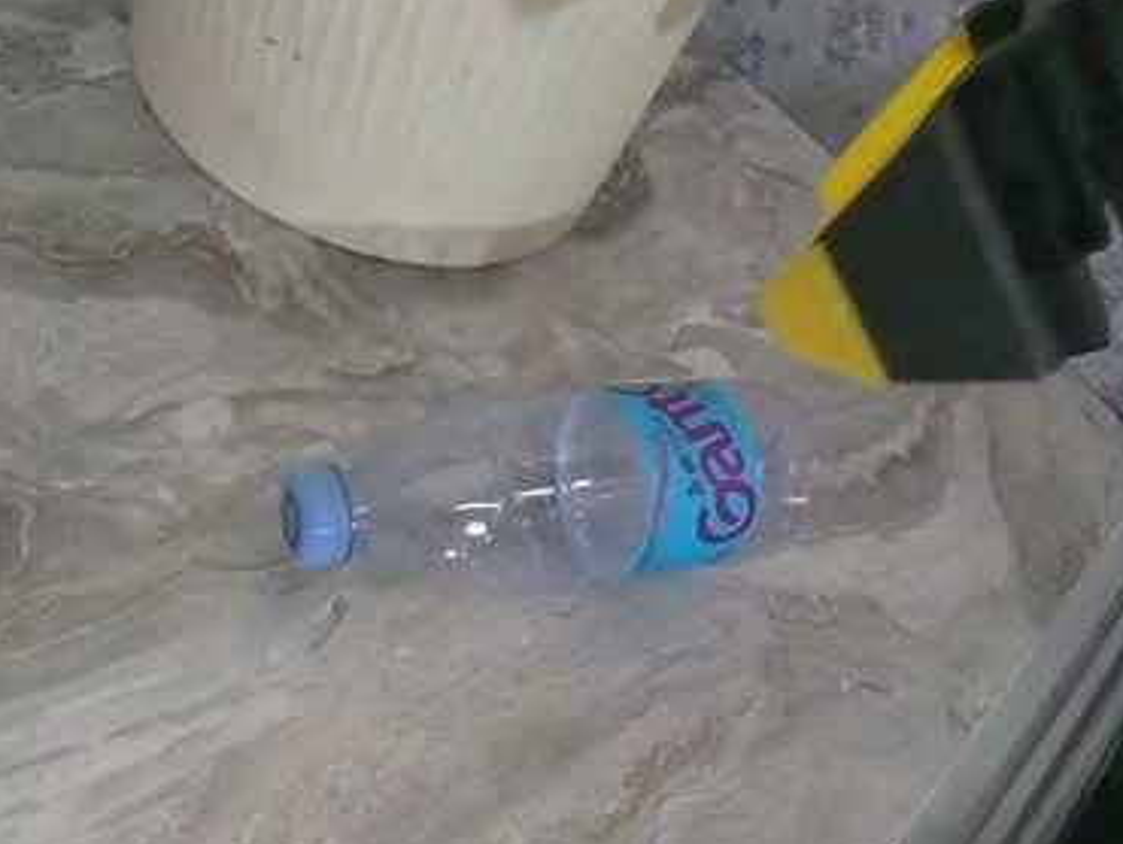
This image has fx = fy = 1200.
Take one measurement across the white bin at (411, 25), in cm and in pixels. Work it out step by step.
Real size ~ 22.2 cm
Edges: (135, 54), (678, 54)
Size in pixels = 678 - 135 = 543 px
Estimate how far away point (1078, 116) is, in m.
0.230
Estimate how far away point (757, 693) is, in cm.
46.3
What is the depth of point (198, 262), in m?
0.466
